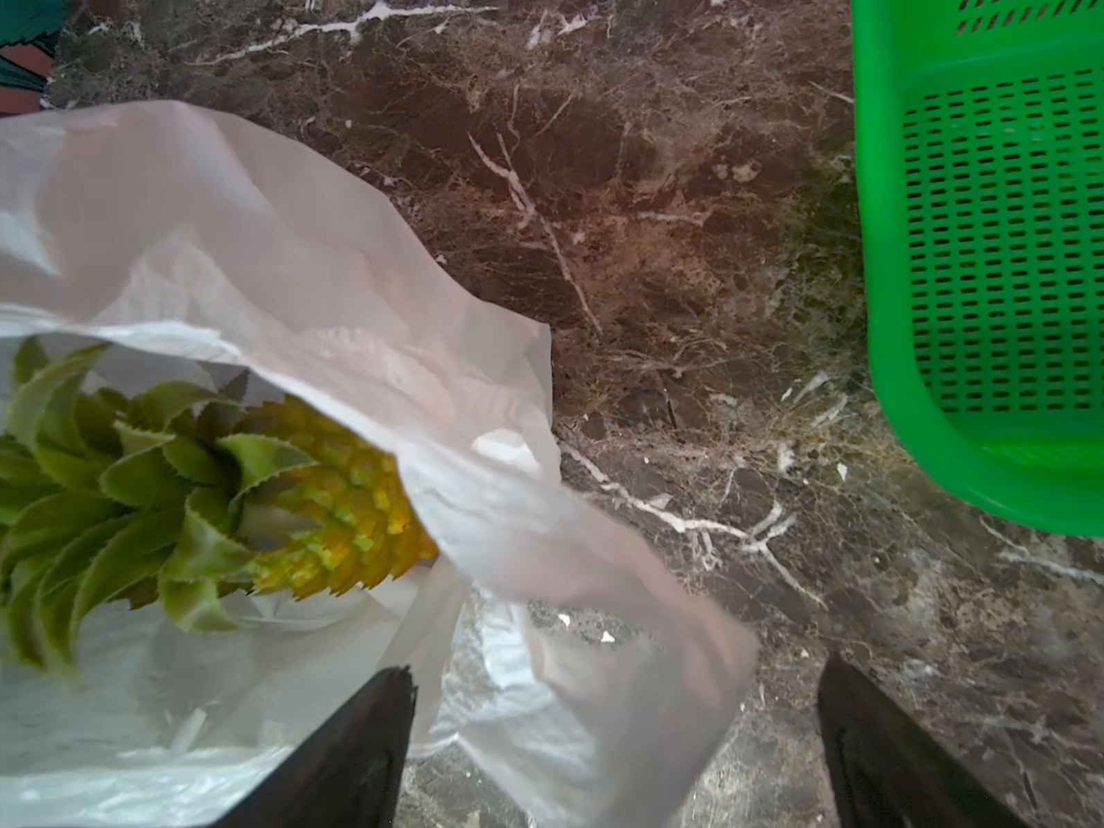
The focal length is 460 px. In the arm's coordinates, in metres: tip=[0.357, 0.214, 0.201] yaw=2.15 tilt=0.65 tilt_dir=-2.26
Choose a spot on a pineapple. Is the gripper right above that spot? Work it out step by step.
Pineapple: at (179, 513)
Where the gripper would land: (678, 567)
Error right in the image ≈ -0.159 m
Error up in the image ≈ 0.031 m
Image right, in the arm's axes = (cos(yaw), sin(yaw)) = (cos(2.15), sin(2.15)) = (-0.547, 0.837)
Image up, in the arm's axes = (-sin(yaw), cos(yaw)) = (-0.837, -0.547)
Move = error right · image right + error up · image up = -0.159 · (-0.547, 0.837) + 0.031 · (-0.837, -0.547) = (0.061, -0.150) m
Target = tip + move = (0.357, 0.214) + (0.061, -0.150) = (0.418, 0.064) m
Length of the move = √(0.061² + (-0.150)²) = 0.162 m
Lined up (within 0.02 m)? 0.162 ≥ 0.02, so no
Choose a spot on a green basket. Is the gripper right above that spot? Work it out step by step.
Green basket: at (1067, 133)
Where the gripper would land: (678, 567)
Error right in the image ≈ 0.209 m
Error up in the image ≈ 0.218 m
Image right, in the arm's axes = (cos(yaw), sin(yaw)) = (cos(2.15), sin(2.15)) = (-0.547, 0.837)
Image up, in the arm's axes = (-sin(yaw), cos(yaw)) = (-0.837, -0.547)
Move = error right · image right + error up · image up = 0.209 · (-0.547, 0.837) + 0.218 · (-0.837, -0.547) = (-0.297, 0.056) m
Target = tip + move = (0.357, 0.214) + (-0.297, 0.056) = (0.060, 0.270) m
Length of the move = √((-0.297)² + 0.056²) = 0.302 m
Lined up (within 0.02 m)? 0.302 ≥ 0.02, so no
